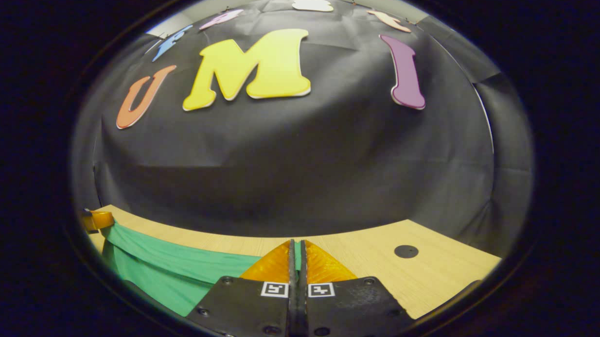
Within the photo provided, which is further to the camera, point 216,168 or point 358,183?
point 358,183

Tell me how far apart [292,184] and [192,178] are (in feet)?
0.778

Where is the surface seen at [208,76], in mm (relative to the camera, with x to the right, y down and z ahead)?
(-236, -272, 278)

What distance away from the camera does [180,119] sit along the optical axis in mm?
280

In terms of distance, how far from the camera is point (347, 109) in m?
0.303

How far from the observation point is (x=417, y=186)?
1.141 feet

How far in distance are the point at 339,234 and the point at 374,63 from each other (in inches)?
20.11

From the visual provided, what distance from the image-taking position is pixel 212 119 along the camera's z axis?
11.31 inches

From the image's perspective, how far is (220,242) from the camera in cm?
27.9

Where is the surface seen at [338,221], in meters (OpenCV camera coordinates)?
(0.096, 0.149, 0.355)

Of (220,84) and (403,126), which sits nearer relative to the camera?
(220,84)

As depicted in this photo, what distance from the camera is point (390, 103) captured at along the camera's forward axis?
12.04 inches

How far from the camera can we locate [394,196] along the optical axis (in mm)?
352

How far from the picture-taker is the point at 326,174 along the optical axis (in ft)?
1.086

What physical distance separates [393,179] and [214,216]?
0.462 meters

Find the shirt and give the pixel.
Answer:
(173, 270)

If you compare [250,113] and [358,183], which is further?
[358,183]

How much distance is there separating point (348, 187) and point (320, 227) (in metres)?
0.132
